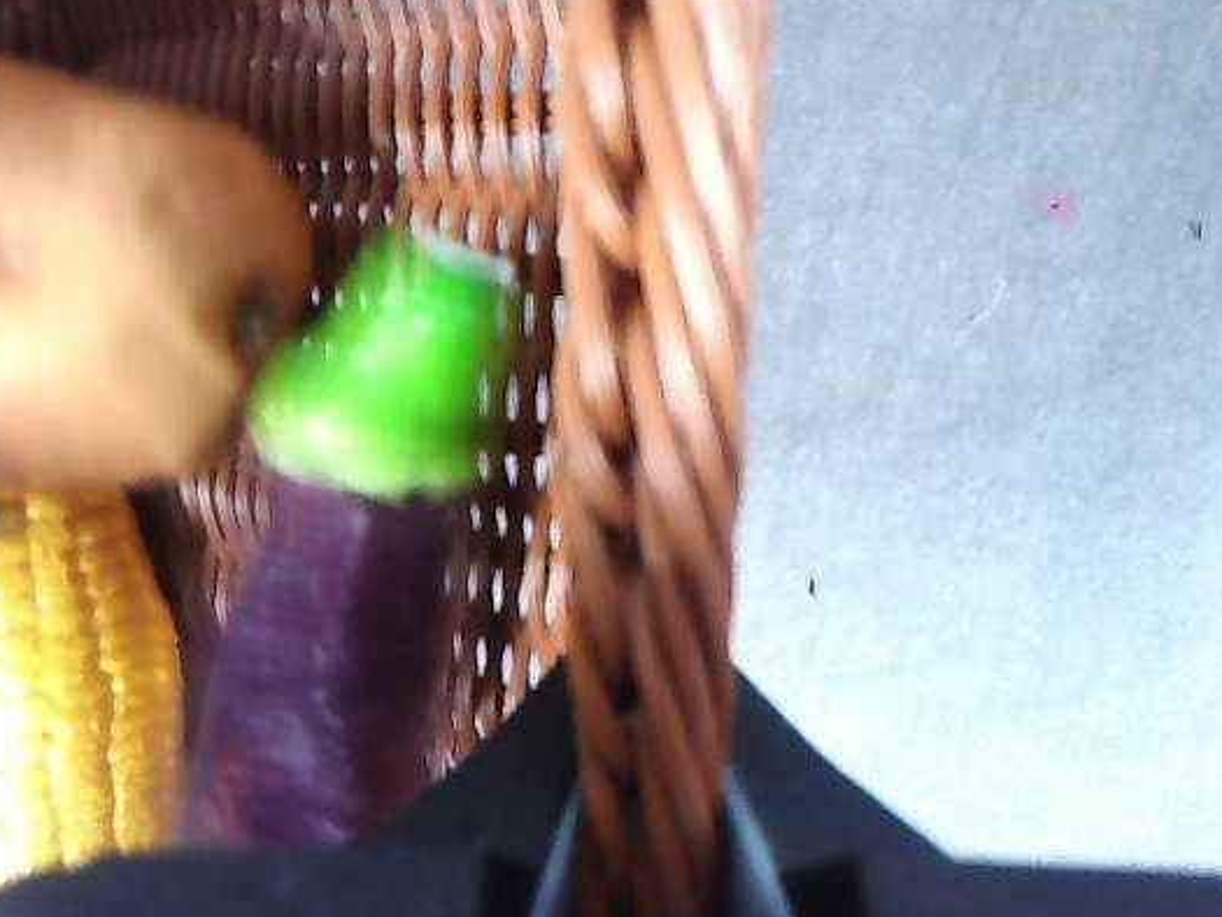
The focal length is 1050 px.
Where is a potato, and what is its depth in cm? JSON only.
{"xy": [108, 245], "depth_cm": 15.4}
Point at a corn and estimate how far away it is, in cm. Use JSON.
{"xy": [50, 641], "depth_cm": 19.1}
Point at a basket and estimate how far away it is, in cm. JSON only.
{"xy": [522, 75], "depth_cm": 16.7}
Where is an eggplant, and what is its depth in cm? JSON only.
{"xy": [366, 417], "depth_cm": 15.8}
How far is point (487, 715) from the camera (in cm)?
18.3
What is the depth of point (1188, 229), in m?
0.293
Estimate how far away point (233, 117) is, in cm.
19.3
